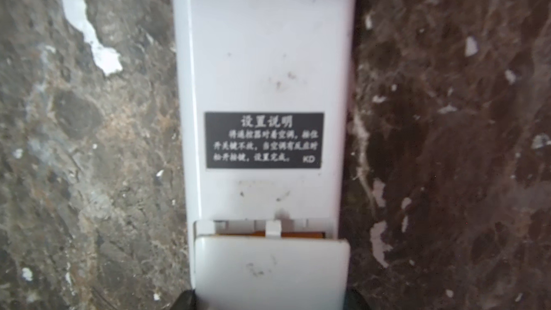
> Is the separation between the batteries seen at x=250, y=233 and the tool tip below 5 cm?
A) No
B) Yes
B)
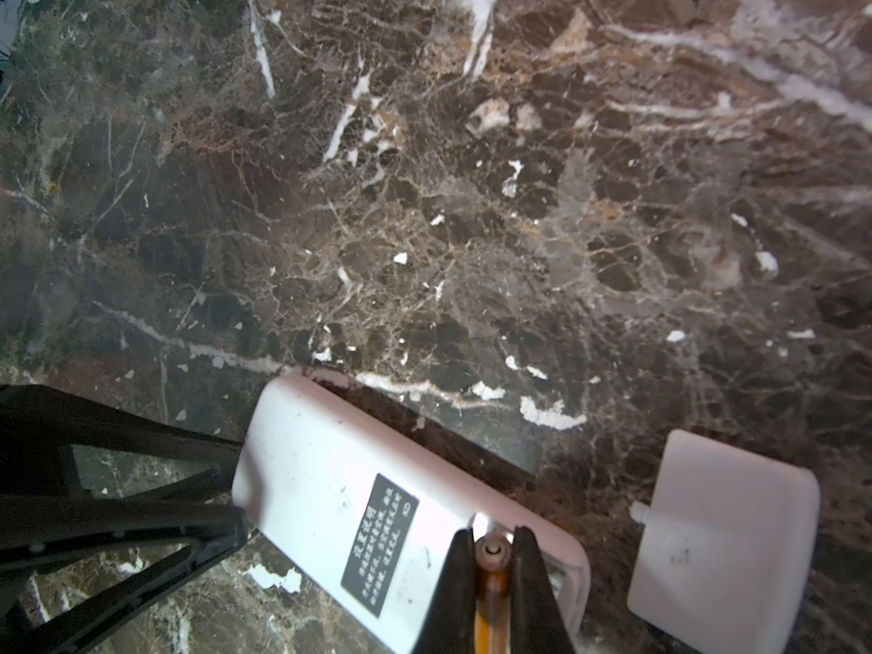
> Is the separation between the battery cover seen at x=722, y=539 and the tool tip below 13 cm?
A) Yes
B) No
A)
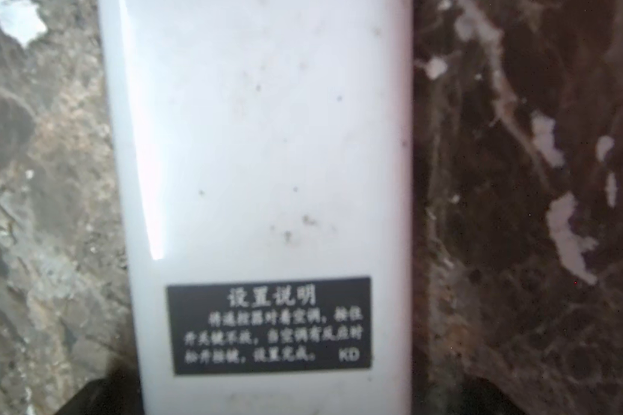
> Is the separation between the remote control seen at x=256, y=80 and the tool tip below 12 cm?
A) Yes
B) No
A)
